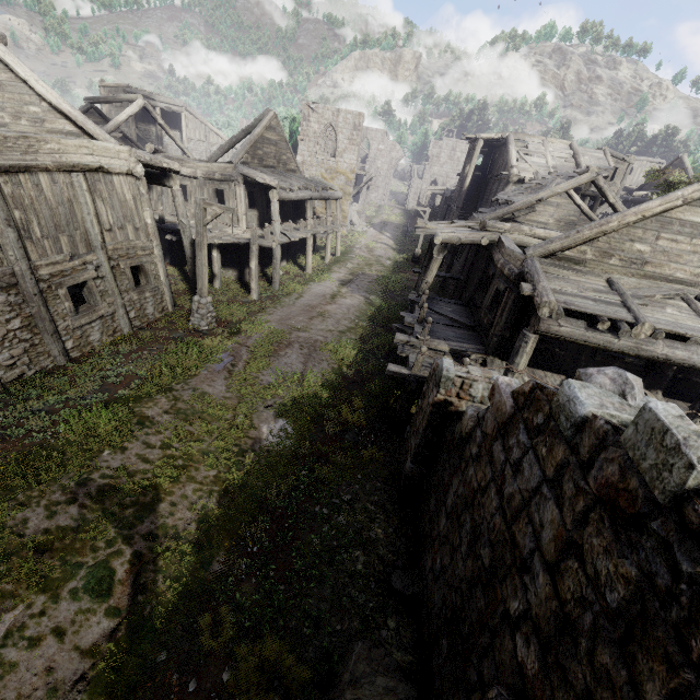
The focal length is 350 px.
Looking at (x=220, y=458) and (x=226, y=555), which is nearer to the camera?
(x=226, y=555)

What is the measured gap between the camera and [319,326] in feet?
51.4

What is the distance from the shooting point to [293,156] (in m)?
23.8

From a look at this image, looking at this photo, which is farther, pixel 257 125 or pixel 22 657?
pixel 257 125

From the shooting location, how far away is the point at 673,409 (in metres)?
2.13

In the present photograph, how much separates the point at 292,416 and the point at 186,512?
3564mm

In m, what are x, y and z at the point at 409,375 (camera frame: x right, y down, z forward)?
(1.59, 0.69, 9.36)

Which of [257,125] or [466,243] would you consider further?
[257,125]

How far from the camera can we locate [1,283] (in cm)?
852

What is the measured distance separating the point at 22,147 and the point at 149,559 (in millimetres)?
10037

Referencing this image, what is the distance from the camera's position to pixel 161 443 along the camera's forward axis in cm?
809

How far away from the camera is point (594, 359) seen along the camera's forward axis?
10.6m

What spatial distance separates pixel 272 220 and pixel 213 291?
485 cm

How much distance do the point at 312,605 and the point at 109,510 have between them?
4077 millimetres

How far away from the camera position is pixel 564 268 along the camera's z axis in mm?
9852

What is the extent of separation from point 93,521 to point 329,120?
123 ft

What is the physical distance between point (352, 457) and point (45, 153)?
11.2 m

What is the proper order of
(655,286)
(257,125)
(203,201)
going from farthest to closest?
(257,125) → (203,201) → (655,286)

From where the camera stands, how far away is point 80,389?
944 centimetres

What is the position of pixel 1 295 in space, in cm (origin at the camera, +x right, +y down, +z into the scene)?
(-856, -133, 860)

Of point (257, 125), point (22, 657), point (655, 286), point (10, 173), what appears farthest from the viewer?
point (257, 125)

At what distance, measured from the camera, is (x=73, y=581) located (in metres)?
5.39

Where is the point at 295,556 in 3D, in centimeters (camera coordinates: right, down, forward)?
(-100, 380, 646)
